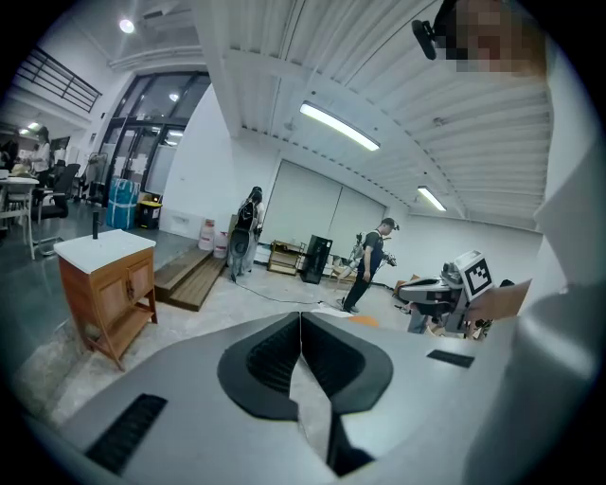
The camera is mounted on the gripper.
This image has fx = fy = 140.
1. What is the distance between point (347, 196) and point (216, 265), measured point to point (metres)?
About 3.52 meters
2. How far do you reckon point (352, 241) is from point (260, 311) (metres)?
About 3.21 meters
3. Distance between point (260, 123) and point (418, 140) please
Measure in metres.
About 2.72 meters
